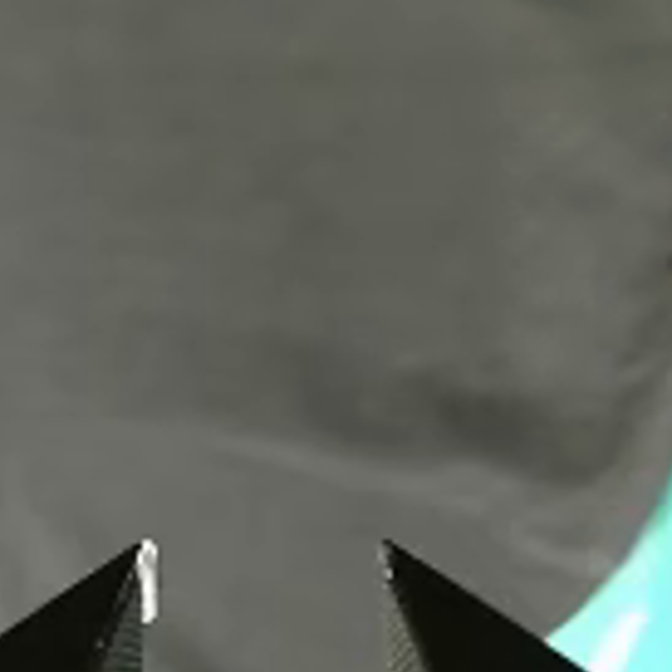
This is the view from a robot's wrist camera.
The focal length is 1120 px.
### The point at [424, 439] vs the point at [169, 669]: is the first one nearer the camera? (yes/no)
Yes

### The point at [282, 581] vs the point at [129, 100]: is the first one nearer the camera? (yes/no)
No

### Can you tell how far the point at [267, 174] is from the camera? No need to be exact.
26 centimeters

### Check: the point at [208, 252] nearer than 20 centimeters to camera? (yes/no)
No

